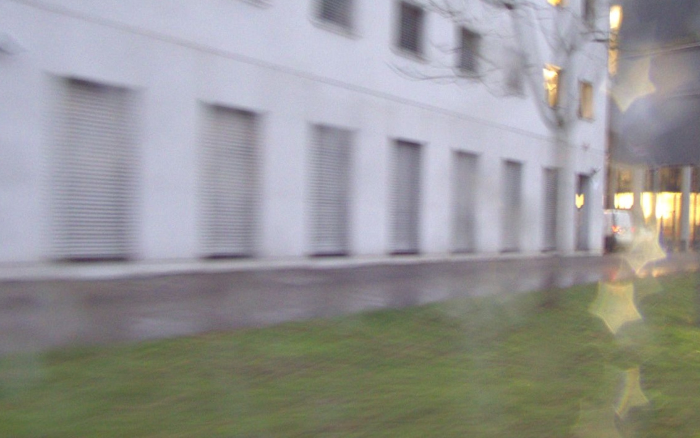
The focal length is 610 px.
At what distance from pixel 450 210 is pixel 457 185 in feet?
3.27

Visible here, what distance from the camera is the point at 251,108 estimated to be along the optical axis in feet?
41.6

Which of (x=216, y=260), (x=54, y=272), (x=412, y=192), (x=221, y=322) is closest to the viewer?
(x=221, y=322)

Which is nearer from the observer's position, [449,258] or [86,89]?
[86,89]

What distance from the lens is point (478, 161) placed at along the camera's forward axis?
18583 millimetres

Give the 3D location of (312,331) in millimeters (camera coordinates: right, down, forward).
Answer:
(-374, 1100, 6179)

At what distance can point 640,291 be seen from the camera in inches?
418

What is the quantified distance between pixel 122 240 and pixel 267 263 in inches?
120

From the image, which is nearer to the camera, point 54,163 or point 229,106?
point 54,163

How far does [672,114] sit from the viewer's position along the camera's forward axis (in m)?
8.68

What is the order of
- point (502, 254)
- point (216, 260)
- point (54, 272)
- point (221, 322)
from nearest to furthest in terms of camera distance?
point (221, 322), point (54, 272), point (216, 260), point (502, 254)

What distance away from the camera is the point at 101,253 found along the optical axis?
10.6 meters

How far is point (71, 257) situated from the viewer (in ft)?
34.0

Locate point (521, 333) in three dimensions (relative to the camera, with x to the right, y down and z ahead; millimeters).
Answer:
(1836, 1178, 6481)

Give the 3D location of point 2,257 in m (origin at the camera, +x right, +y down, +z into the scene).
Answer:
(-5.22, 0.56, 9.41)

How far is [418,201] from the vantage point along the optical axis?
16.7 metres

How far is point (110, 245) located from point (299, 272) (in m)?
3.54

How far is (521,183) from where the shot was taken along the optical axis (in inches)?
808

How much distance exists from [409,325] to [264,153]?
7045mm

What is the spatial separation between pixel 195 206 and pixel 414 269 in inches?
198

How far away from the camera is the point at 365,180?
14927 mm

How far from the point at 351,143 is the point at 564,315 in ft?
27.2

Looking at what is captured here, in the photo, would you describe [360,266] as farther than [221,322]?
Yes
